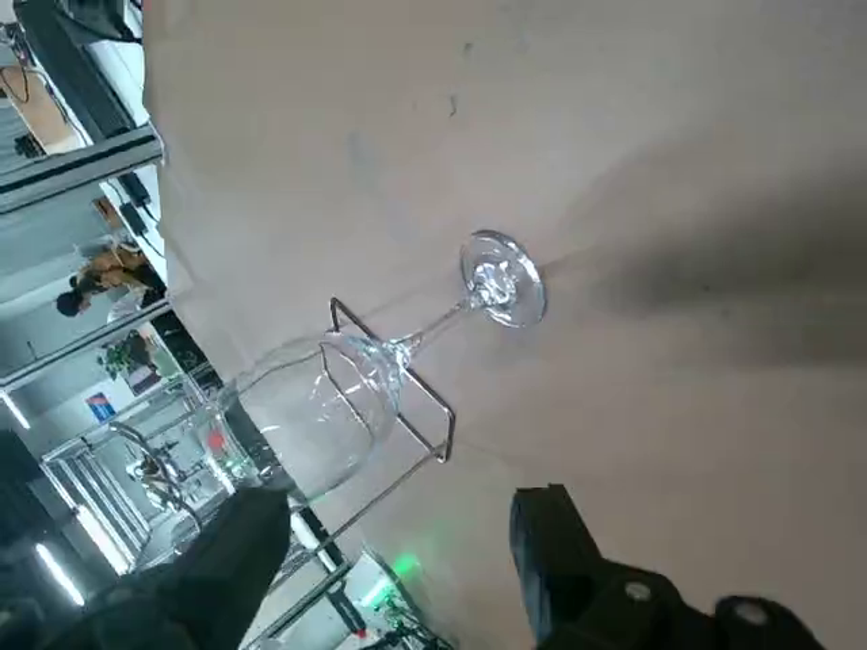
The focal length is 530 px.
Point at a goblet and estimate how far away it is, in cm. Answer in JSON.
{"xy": [320, 396], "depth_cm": 24.9}
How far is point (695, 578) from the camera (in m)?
0.349
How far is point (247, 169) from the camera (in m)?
0.581
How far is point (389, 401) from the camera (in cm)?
26.9
